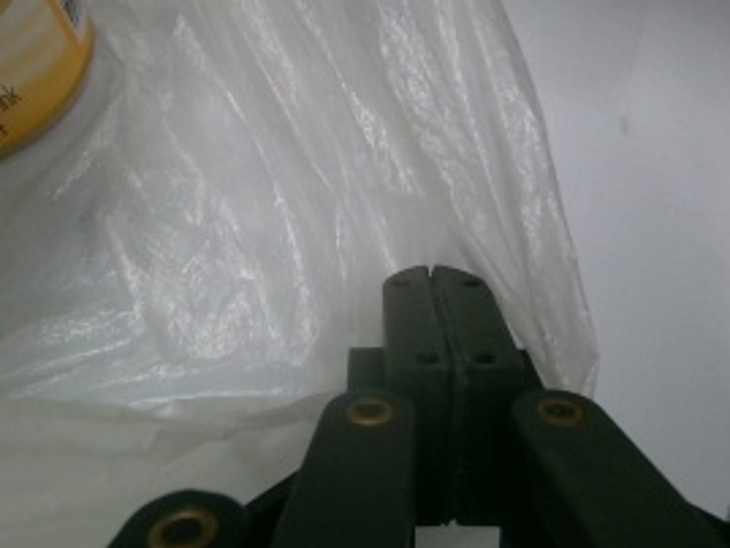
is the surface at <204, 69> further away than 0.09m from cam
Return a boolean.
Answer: True
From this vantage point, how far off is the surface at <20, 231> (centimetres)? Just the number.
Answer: 11.9
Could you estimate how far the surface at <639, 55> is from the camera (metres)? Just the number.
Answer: 0.145
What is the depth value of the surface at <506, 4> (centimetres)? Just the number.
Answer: 15.1
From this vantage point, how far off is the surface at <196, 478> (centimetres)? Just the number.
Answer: 8.9
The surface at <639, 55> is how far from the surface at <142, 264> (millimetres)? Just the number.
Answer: 126
